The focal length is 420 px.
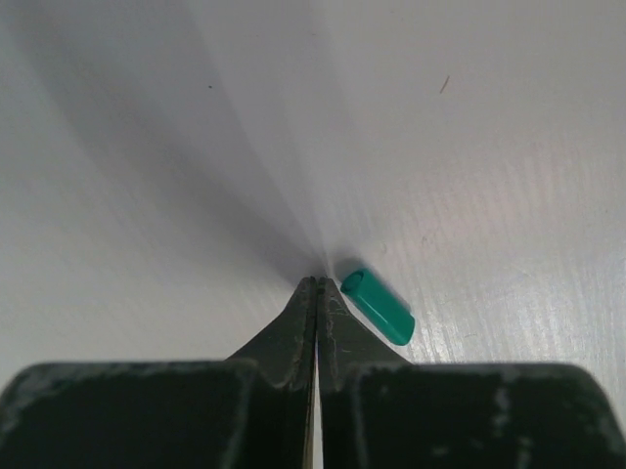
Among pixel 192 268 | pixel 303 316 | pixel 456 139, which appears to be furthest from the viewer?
pixel 192 268

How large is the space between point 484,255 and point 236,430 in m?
0.132

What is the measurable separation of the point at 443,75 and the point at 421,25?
15 mm

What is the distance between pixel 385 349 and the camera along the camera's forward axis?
0.275 ft

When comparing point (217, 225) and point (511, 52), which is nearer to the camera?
point (511, 52)

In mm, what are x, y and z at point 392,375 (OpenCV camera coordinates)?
(6, 11, 33)

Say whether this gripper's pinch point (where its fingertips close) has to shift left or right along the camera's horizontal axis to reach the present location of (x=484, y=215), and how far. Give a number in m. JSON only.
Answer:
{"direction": "right", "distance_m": 0.055}

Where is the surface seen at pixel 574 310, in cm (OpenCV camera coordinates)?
(10.0, 2.9, 15.7)

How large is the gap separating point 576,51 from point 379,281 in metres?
0.092

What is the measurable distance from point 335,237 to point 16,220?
0.348 feet

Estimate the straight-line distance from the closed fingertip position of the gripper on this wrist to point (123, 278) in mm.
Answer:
69

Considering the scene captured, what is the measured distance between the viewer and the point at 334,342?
0.088 meters

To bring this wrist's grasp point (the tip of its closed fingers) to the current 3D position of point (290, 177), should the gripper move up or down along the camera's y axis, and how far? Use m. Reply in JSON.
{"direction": "up", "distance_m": 0.036}

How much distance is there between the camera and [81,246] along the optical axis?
145 millimetres

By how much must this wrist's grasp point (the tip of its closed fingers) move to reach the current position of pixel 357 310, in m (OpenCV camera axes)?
(0.015, 0.010, 0.005)

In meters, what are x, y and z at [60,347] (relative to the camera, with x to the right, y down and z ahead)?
(-0.100, 0.045, 0.167)

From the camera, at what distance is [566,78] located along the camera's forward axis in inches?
4.63

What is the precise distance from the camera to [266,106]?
0.401 feet

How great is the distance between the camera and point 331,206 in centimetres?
13.7

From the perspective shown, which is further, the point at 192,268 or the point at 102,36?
the point at 192,268

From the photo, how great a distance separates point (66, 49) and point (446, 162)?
113 millimetres

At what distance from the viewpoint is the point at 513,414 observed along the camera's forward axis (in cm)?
3.1

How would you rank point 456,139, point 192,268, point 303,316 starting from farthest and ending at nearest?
point 192,268 > point 456,139 > point 303,316

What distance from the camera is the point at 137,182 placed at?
0.438 ft

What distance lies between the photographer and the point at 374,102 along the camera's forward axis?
0.398 ft

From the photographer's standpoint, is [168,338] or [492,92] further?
[168,338]
